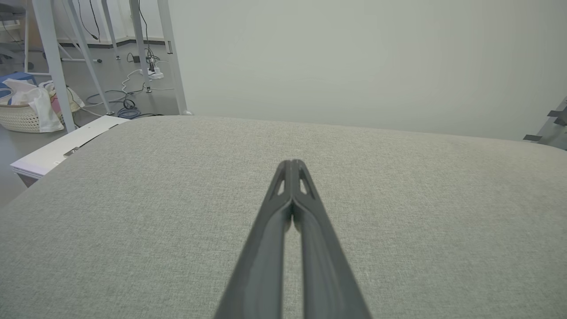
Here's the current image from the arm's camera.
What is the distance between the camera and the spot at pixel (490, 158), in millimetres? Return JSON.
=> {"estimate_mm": 383}
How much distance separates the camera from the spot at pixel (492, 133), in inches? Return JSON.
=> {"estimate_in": 26.8}
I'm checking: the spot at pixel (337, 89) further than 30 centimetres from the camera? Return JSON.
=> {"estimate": true}
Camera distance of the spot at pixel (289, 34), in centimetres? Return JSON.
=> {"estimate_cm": 56.0}
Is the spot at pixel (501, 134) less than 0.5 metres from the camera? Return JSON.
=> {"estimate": false}
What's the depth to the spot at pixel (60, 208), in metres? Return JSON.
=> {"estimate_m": 0.242}
